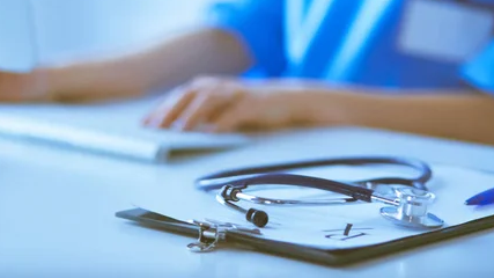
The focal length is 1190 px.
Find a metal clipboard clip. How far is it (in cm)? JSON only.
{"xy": [215, 234], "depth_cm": 77.2}
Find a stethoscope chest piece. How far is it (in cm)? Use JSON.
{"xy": [412, 210], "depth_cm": 79.3}
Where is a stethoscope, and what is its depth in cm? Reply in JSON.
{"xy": [355, 191], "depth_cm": 82.2}
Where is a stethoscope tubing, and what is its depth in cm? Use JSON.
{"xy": [316, 182], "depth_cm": 81.8}
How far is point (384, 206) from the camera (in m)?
0.825
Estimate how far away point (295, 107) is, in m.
1.234
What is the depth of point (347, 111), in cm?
128.3
